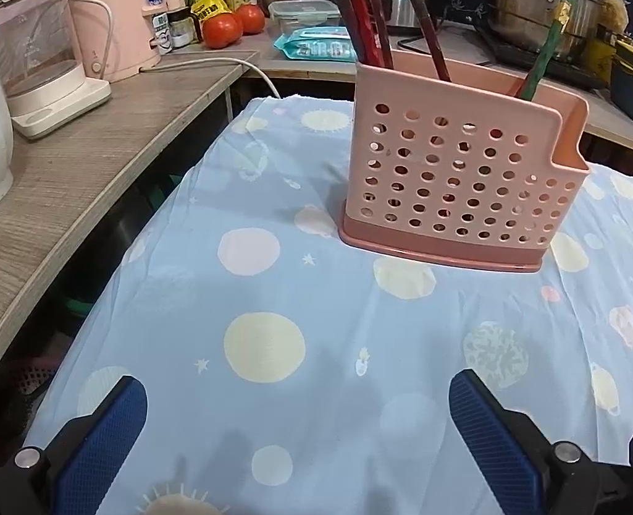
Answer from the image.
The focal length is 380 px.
- How far is the wooden counter at [59, 172] from where the picture was taken?
[A] 32 centimeters [B] 17 centimeters [C] 58 centimeters [D] 108 centimeters
- A
- How far is the blue dotted tablecloth at [325, 332] from where the picture was taken?
[A] 15 centimeters [B] 25 centimeters [C] 65 centimeters [D] 40 centimeters
- B
- How far is the pink perforated utensil holder at [461, 172] from where the picture was taken?
[A] 36 centimeters [B] 24 centimeters [C] 53 centimeters [D] 80 centimeters
- B
- How far is the point at [199, 514] from where the picture was taken?
[A] 7 centimeters [B] 11 centimeters [C] 16 centimeters [D] 25 centimeters
- C
- How far is the point at [82, 391] from where the picture was taken?
[A] 211 centimeters [B] 98 centimeters [C] 45 centimeters [D] 21 centimeters
- D
- How far is the point at [87, 194] from where the picture was taken?
[A] 3 centimeters [B] 29 centimeters [C] 13 centimeters [D] 6 centimeters
- B
